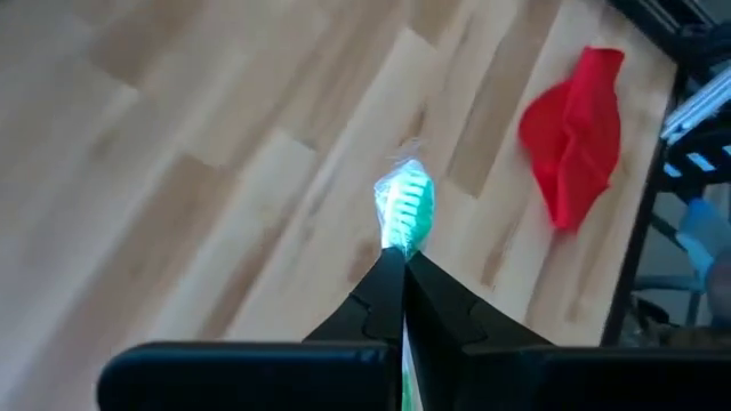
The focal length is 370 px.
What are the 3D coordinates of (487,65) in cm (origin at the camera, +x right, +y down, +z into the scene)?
(11.3, -13.6, 34.8)

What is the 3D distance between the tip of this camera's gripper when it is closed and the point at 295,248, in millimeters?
171

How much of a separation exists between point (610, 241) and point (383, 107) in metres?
0.274

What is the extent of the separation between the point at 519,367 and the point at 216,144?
0.844ft

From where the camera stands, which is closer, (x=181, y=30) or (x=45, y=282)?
(x=45, y=282)

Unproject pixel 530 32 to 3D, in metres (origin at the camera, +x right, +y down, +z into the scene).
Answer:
(0.165, -0.179, 0.372)

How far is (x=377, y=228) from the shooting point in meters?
0.292

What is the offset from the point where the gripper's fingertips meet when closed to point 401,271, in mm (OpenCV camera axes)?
(-2, -4, -20)

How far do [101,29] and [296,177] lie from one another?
6.25 inches

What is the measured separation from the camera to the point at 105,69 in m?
0.239

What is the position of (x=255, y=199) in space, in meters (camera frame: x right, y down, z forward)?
(-0.080, -0.007, 0.263)

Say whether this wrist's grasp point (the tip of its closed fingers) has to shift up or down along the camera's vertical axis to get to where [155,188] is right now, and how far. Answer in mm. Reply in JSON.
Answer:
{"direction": "up", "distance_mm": 32}

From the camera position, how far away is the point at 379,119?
0.303 m

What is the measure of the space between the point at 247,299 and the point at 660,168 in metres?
0.461

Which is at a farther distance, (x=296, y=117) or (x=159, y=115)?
(x=296, y=117)

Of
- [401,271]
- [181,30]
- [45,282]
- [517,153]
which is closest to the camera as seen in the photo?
[401,271]

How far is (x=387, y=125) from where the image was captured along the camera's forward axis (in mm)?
305

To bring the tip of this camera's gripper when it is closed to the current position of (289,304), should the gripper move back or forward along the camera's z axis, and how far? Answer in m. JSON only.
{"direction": "forward", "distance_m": 0.154}

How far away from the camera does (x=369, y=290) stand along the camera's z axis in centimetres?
7.9

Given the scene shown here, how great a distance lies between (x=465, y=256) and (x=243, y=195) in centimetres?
18.7

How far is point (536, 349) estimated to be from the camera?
38 mm

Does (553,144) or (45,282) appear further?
(553,144)

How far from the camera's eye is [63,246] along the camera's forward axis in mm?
221

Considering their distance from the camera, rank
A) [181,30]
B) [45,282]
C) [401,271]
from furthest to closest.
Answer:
[181,30] → [45,282] → [401,271]

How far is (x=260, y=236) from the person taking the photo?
10.29 inches

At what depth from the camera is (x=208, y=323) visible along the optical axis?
9.61 inches

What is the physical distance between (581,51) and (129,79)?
42.5 cm
